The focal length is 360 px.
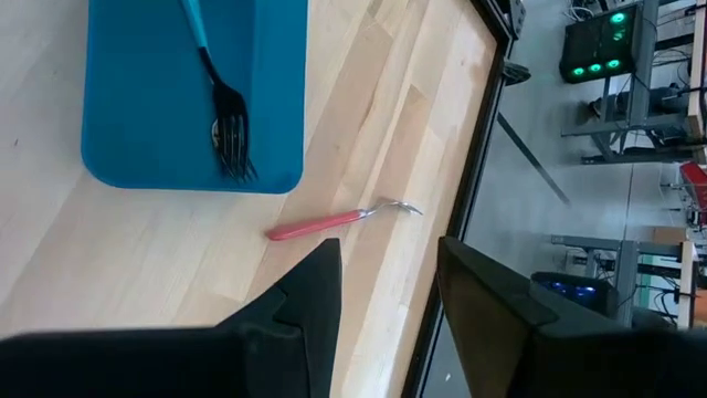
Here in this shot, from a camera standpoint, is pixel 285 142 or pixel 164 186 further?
pixel 285 142

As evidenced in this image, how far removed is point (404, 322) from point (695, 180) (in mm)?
5855

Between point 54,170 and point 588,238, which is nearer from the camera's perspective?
point 54,170

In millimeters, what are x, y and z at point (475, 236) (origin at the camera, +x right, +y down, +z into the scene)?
(731, 233, 2109)

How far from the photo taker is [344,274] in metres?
0.364

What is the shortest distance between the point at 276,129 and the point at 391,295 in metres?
0.238

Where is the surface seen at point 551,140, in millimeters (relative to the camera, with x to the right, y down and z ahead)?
(1645, -455, 2924)

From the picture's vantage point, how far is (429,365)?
435mm

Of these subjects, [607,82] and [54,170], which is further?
[607,82]

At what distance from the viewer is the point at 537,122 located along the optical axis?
2.721 m

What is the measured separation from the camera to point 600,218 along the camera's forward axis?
372.4cm

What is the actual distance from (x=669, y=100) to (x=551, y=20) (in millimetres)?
1074

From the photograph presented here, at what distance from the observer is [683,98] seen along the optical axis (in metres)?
2.588

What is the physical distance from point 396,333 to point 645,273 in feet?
10.695

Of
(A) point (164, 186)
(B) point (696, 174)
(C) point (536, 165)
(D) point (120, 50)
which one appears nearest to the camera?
(A) point (164, 186)

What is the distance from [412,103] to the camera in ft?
1.417

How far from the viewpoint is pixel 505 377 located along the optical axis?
0.220 feet

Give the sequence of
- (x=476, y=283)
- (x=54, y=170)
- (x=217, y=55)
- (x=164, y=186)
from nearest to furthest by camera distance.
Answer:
(x=476, y=283)
(x=164, y=186)
(x=54, y=170)
(x=217, y=55)

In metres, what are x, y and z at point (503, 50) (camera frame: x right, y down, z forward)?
(0.235, -0.227, 0.553)

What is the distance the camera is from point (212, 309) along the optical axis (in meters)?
0.277

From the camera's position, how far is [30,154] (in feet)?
0.680

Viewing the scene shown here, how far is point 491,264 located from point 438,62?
17.08 inches

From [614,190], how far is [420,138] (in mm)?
4610
